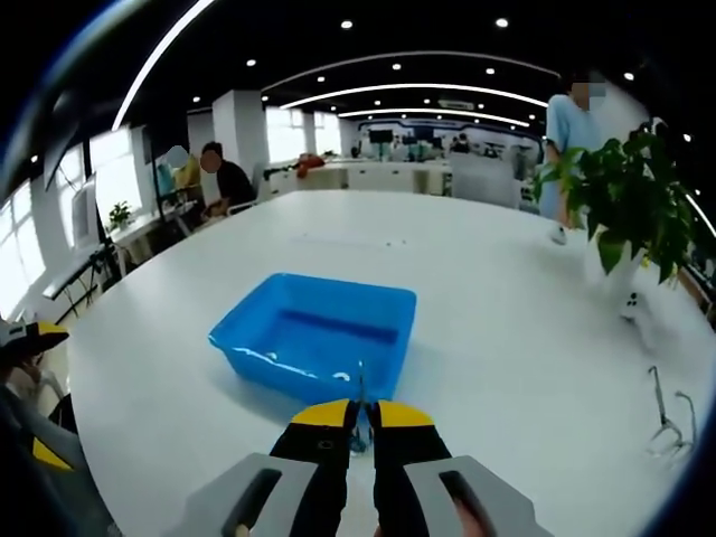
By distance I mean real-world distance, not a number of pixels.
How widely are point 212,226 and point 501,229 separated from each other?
36.51 inches

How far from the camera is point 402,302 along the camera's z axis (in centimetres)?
22.9

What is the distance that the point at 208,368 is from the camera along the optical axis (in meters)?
0.208

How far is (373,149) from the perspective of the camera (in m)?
4.854

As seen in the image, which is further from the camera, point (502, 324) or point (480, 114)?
point (480, 114)

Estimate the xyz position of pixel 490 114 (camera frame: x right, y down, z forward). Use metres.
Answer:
(2.897, -3.824, 3.666)

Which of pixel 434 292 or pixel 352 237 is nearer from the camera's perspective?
pixel 434 292

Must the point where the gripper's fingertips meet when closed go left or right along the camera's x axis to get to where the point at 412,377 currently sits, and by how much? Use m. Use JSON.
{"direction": "right", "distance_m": 0.043}

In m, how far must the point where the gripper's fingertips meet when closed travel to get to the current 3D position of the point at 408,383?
0.086

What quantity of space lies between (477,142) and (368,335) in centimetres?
564.9

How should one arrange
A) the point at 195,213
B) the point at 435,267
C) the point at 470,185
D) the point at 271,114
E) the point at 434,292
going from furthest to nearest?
1. the point at 271,114
2. the point at 195,213
3. the point at 470,185
4. the point at 435,267
5. the point at 434,292

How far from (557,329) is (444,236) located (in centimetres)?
32.0

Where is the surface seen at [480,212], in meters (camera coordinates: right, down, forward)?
(0.395, -0.243, 0.686)

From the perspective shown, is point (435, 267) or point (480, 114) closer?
point (435, 267)

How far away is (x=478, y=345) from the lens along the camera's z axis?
0.229 meters

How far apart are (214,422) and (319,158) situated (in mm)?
3381

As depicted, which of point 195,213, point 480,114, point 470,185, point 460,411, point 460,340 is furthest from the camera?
point 480,114

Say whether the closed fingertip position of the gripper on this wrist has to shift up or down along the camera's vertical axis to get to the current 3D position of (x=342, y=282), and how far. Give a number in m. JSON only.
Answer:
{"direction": "up", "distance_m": 0.065}

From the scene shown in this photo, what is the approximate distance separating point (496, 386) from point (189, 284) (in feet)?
1.636

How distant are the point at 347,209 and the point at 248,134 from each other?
3.884 meters

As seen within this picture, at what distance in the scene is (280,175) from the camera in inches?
116.18

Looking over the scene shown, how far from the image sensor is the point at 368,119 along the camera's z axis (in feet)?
16.001

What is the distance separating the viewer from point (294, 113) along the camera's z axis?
4589 millimetres

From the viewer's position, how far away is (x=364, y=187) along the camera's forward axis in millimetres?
2594

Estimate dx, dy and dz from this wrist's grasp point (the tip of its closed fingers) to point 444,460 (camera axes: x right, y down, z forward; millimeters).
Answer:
(21, -8, -71)

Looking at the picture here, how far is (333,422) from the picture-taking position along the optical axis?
0.079 metres

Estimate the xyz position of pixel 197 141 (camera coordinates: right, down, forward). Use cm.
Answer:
(-312.7, -274.7, 307.2)
